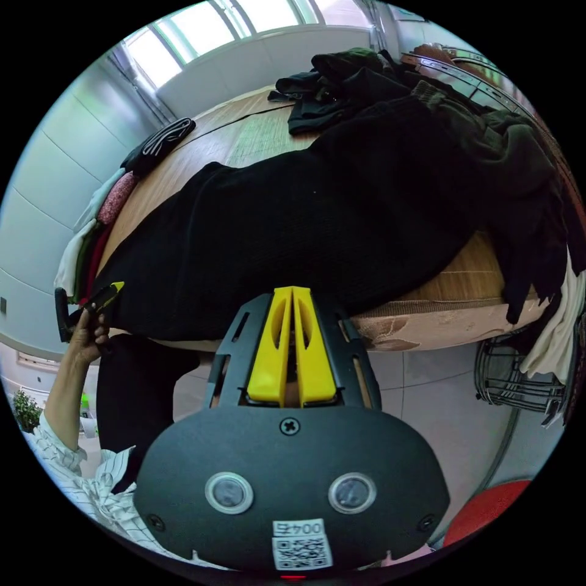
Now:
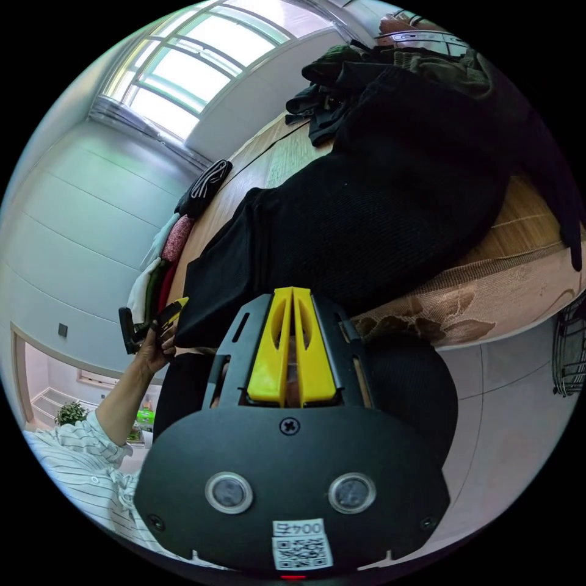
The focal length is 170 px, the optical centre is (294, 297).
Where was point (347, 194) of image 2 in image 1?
[313, 204]
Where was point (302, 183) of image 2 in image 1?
[269, 175]
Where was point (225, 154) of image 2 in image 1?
[193, 113]
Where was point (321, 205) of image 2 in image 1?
[284, 208]
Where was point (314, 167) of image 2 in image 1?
[286, 161]
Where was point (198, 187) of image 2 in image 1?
[153, 143]
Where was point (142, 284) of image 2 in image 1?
[74, 249]
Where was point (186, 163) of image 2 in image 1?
[149, 113]
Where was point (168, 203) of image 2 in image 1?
[116, 155]
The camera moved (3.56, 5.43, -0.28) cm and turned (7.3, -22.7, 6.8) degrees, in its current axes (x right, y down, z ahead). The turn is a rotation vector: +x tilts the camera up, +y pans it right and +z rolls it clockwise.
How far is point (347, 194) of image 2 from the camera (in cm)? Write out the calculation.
Match in image 1: (313, 204)
Lens distortion: too large to triangulate
Depth ≈ 31.6 cm
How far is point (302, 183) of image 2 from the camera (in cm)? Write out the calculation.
Match in image 1: (269, 175)
Lens distortion: too large to triangulate
Depth ≈ 41.9 cm
